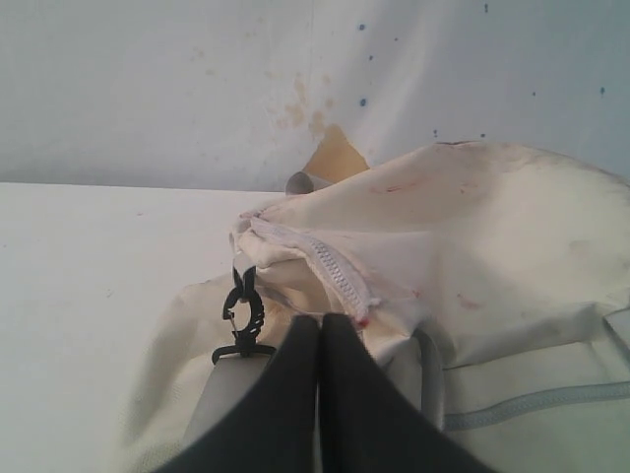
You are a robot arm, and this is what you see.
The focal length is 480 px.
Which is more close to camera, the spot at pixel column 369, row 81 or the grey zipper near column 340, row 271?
grey zipper near column 340, row 271

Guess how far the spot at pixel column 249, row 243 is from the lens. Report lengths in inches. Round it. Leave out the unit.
14

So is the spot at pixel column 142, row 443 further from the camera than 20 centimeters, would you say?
yes

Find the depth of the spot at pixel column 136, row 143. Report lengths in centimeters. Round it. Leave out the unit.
77

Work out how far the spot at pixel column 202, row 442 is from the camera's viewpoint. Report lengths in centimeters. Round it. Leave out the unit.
7

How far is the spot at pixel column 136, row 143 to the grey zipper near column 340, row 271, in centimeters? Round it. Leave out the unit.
59

